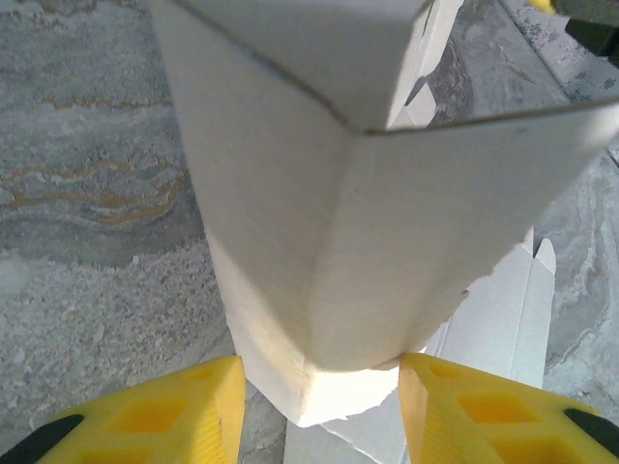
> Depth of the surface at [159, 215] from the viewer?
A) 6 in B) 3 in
A
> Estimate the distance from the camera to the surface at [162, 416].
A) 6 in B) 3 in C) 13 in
B
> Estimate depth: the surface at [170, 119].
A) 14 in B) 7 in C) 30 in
B
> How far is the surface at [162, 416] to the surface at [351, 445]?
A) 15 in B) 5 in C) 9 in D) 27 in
B
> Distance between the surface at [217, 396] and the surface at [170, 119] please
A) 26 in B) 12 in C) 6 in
C
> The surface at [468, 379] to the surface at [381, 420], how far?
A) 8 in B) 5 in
B
